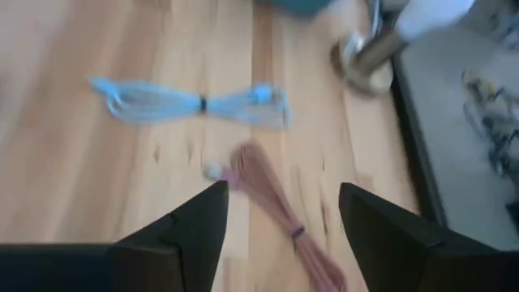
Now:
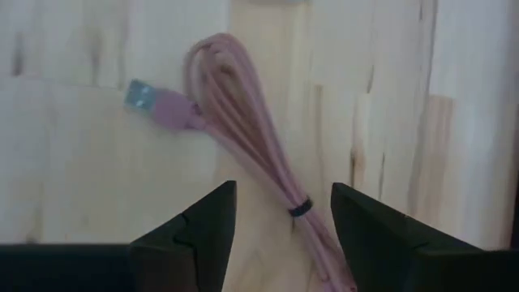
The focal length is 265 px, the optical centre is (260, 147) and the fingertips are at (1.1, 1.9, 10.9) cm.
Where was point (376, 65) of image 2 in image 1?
[325, 156]
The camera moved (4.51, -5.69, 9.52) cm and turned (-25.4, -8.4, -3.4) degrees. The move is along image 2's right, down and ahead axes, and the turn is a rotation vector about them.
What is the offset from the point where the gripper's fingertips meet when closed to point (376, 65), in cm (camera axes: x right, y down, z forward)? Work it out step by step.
Same point in image 1: (325, 156)
Lens distortion: small
With the camera's turn undone = (325, 156) rotated by (25.4, 8.4, 3.4) degrees = (380, 35)
Disparity in y = 35 - 65 = -30 px
Pixels from centre = 35 - 147 = -112 px
Depth = (focal length × move down - pixels from centre × move ahead) / disparity = (265 × (-5.69) - (-112) × 9.52) / (-30) = (-1507.85 - (-1066.24)) / (-30) = -441.61 / (-30) = 14.7 cm
Right of the camera = (x - centre x) × depth / focal length = (376 - 260) × 14.7 / 265 = 6.4 cm
Down from the camera = (y - centre y) × depth / focal length = (65 - 147) × 14.7 / 265 = -4.5 cm
Offset = (right, down, depth) - fingertips = (6.4, -4.5, 14.7) - (1.1, 1.9, 10.9) = (5.3, -6.4, 3.8) cm
Between the fingers? no
